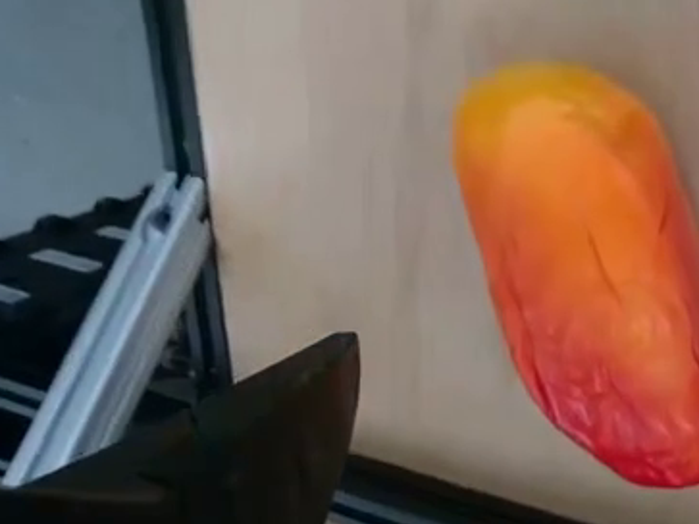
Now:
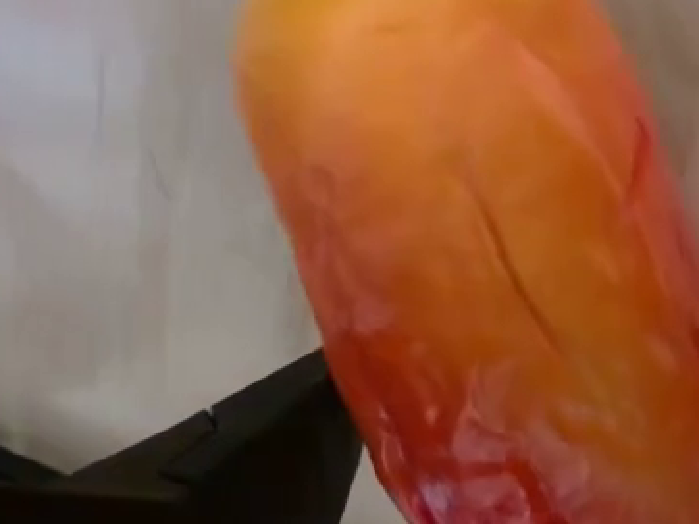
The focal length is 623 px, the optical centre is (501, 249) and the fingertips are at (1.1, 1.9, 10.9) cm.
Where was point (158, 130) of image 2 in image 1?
[407, 215]
